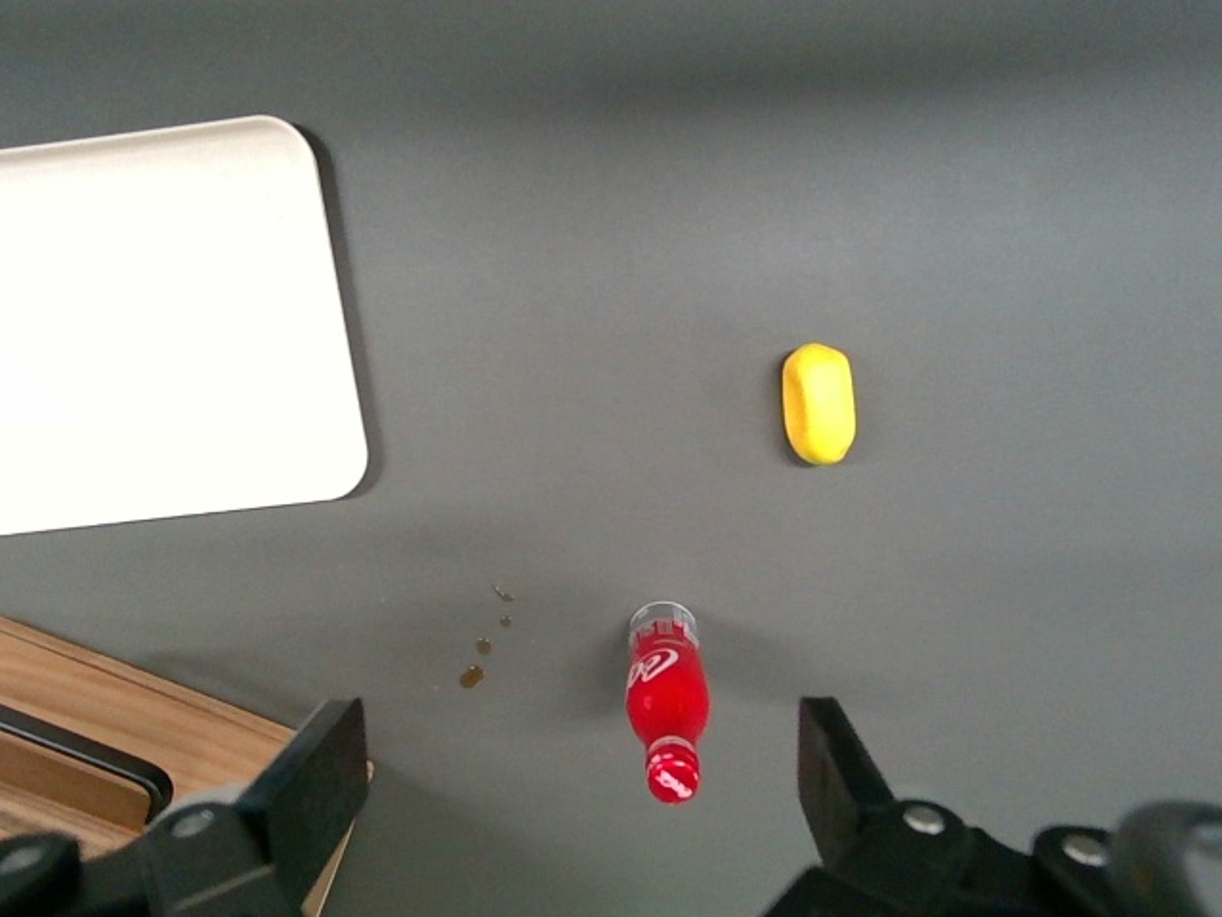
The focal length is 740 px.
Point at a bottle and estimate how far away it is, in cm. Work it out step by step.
Pixel: (669, 692)
Endpoints: (627, 703), (709, 703)
Span in pixels = 709 - 627 = 82 px
Actual span ≈ 4.9 cm
Distance from the camera = focal length · actual span / span in pixels = 740 · 4.9 / 82 = 44.2 cm
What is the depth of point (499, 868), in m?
0.60
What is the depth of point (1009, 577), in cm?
54.8
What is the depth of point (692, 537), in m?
0.55
